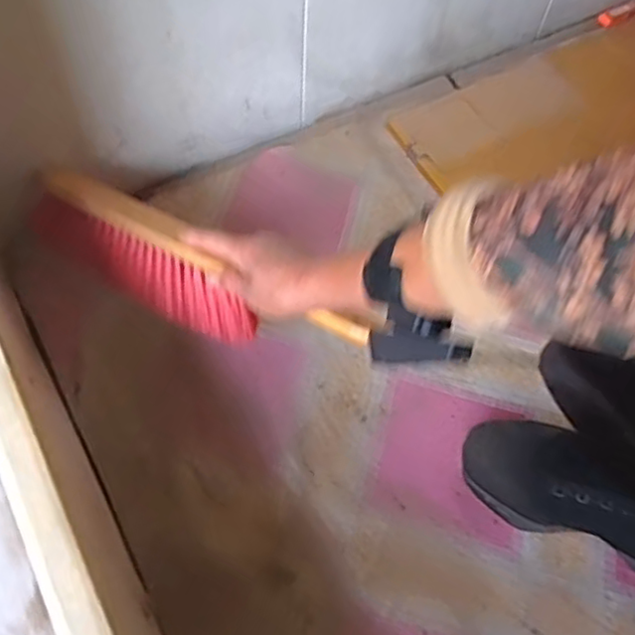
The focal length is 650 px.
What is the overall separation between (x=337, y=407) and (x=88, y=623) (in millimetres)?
352

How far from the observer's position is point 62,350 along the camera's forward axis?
2.237 ft

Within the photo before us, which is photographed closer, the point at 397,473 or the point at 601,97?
the point at 397,473

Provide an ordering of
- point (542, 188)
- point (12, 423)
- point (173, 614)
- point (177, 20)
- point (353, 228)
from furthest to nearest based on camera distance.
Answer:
point (353, 228) → point (177, 20) → point (173, 614) → point (12, 423) → point (542, 188)

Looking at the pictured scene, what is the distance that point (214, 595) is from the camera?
0.593 m

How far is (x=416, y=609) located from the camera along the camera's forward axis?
59.0 centimetres

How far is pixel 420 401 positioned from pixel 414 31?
1.634 ft

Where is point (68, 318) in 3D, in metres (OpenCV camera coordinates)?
(-0.266, 0.001, 0.691)

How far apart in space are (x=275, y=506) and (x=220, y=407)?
0.119 meters

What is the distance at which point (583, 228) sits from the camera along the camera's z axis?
0.981 ft

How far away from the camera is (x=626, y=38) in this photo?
1057mm

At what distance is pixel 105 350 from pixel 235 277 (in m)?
0.204

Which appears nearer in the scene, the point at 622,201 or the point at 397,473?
the point at 622,201

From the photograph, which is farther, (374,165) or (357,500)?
(374,165)

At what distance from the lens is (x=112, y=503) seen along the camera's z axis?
2.036 ft

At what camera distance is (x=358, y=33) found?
2.580 feet

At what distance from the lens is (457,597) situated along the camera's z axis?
599 millimetres

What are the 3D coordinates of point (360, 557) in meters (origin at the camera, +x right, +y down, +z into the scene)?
(0.040, 0.227, 0.610)

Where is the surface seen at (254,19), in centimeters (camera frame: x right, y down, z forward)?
(-6.6, -31.4, 68.2)

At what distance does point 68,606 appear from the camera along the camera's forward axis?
14.95 inches

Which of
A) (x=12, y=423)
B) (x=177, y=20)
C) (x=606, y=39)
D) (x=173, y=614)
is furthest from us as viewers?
(x=606, y=39)

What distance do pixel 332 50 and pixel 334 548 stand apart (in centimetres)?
56.4

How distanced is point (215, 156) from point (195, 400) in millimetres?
315
